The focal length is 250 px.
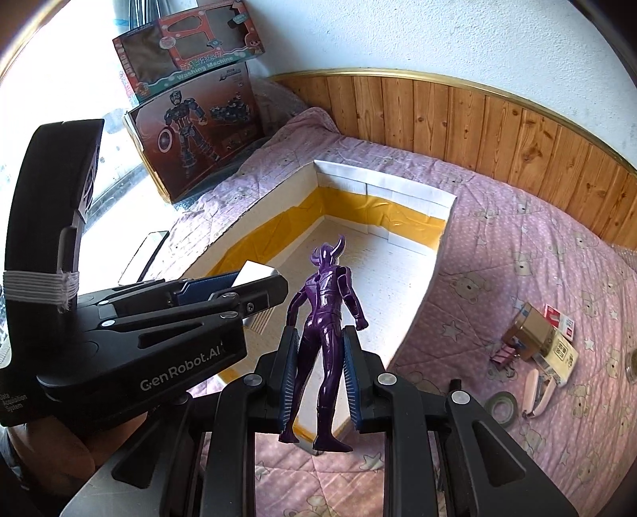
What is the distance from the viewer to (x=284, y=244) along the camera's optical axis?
1.248ft

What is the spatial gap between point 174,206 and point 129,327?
673mm

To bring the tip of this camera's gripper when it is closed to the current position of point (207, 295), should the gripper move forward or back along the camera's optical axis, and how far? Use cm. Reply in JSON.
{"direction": "forward", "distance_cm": 2.1}

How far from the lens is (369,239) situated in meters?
0.398

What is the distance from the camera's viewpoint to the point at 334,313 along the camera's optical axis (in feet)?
0.391

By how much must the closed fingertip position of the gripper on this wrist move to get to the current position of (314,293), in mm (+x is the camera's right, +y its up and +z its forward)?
(-3, 24, 2)

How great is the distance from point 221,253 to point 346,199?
20.9 centimetres

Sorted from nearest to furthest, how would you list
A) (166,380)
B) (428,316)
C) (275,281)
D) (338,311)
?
(166,380), (338,311), (275,281), (428,316)

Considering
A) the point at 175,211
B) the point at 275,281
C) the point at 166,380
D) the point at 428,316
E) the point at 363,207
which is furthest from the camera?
the point at 175,211

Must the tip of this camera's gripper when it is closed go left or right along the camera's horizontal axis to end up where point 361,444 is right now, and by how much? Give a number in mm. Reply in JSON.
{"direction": "right", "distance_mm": 45}

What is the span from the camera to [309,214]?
40.5cm

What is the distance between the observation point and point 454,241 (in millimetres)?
367

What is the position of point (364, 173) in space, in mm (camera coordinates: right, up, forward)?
(64, 134, 320)

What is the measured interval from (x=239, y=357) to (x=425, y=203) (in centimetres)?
29.5

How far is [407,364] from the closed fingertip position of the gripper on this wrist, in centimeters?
18.7

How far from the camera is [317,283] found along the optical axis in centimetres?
13.4

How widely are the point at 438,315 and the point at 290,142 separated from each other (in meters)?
0.637

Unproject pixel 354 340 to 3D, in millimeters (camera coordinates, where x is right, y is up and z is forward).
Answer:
(16, -32, 105)

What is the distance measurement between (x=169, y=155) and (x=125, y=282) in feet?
1.249

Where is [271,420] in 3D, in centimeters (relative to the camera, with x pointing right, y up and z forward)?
(-1.5, -4.8, 6.6)

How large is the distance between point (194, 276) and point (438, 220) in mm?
319

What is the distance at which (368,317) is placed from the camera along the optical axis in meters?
0.311

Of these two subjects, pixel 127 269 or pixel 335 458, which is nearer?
pixel 335 458

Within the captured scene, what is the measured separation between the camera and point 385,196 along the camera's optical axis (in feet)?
1.077

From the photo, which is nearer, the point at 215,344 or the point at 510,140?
the point at 215,344

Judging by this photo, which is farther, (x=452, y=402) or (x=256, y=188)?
(x=256, y=188)

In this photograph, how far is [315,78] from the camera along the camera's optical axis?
0.594m
